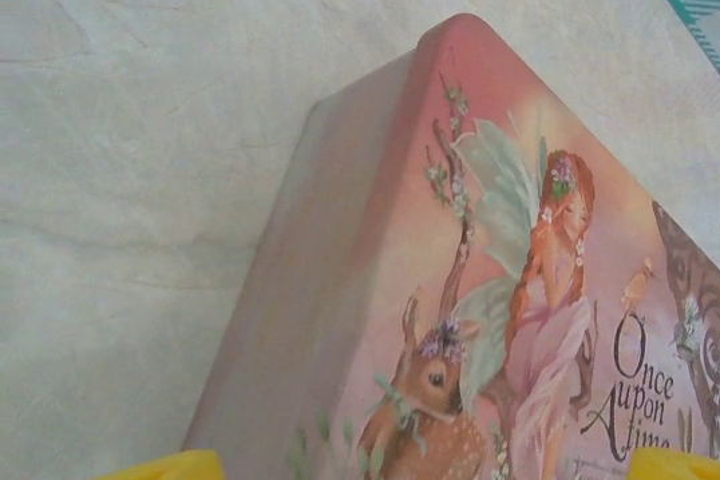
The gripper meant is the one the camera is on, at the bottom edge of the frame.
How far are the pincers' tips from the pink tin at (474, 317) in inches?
around 2.7 inches
